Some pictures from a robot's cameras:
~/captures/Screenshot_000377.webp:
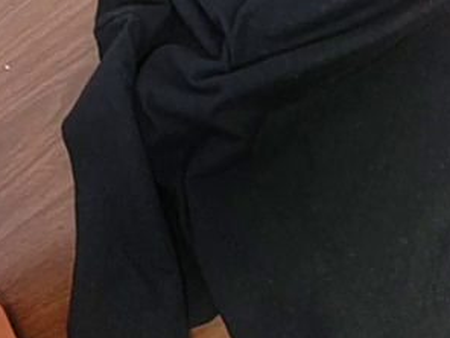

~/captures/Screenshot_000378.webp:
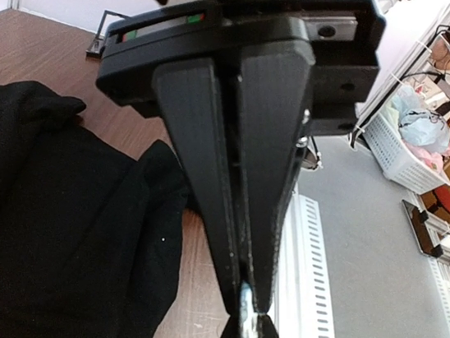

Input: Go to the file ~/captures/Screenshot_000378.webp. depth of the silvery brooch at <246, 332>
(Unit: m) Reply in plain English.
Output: 0.070 m or so.
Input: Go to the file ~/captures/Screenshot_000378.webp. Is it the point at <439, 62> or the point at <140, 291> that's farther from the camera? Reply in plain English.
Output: The farther one is the point at <439, 62>.
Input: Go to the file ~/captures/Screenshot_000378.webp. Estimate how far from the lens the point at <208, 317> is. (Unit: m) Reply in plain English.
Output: That's 0.243 m.
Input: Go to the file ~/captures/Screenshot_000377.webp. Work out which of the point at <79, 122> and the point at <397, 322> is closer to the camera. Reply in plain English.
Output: Looks like the point at <397, 322>.
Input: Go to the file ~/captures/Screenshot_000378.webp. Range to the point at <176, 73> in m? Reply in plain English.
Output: It's 0.075 m away.
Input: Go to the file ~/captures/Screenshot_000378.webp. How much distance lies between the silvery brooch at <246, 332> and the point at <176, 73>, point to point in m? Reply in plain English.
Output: 0.077 m
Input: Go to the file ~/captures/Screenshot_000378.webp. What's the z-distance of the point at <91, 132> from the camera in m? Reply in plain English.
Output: About 0.340 m.
